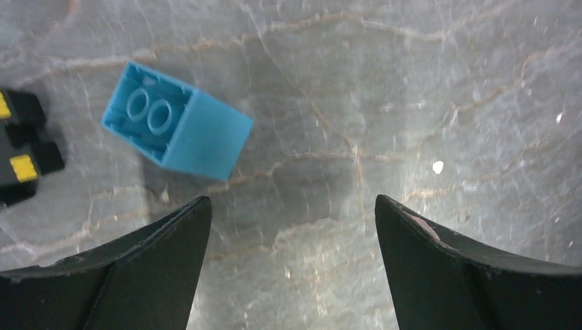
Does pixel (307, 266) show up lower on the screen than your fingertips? yes
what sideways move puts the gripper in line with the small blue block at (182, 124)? left: 0.039 m
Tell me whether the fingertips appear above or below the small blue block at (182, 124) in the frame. below
